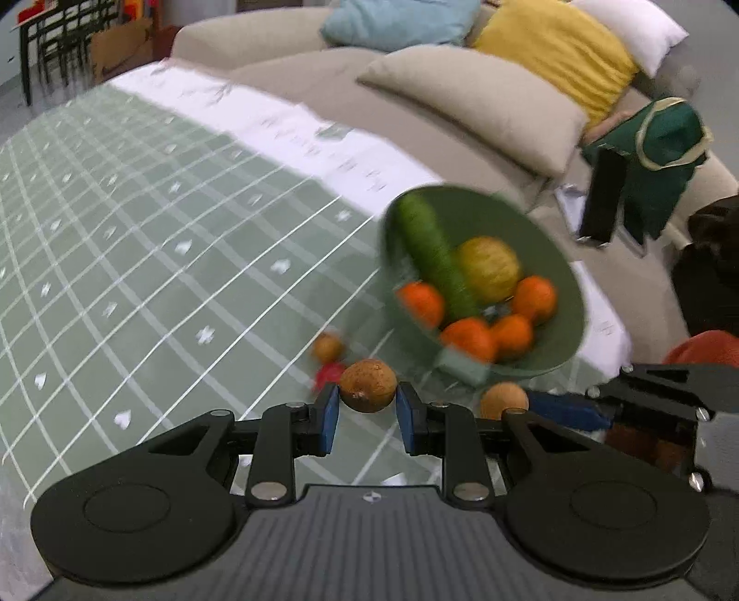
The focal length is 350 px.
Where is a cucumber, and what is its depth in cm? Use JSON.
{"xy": [434, 254], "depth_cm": 27.6}
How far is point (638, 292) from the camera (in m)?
0.444
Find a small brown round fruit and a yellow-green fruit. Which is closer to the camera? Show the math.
Small brown round fruit: at (368, 386), depth ≈ 14.4 cm
Yellow-green fruit: at (492, 268), depth ≈ 29.9 cm
Depths: 14.4 < 29.9
Answer: small brown round fruit
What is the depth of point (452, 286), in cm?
27.8
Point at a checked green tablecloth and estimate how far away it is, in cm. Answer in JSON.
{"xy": [139, 259], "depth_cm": 28.8}
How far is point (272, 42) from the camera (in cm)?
69.9
